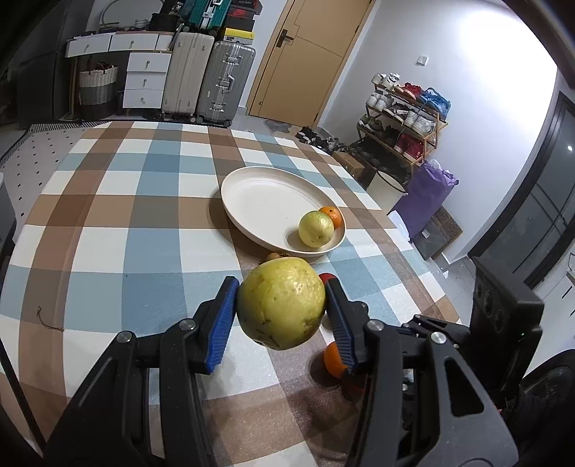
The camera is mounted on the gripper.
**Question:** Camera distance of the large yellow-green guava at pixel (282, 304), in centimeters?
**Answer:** 9.9 centimeters

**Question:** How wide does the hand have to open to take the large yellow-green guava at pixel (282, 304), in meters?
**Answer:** 0.045 meters

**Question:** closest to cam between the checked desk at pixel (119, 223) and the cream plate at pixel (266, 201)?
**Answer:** the checked desk

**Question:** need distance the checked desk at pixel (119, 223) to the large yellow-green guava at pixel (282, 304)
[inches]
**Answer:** 11.4 inches

